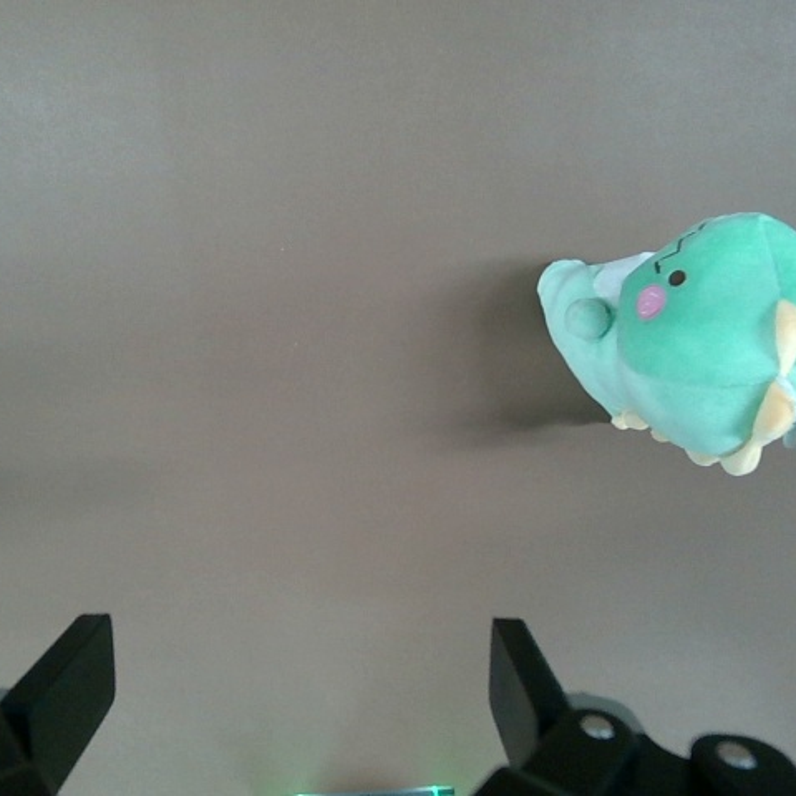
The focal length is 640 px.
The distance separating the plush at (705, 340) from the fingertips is 9.8 in.
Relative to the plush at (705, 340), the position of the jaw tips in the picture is lower.
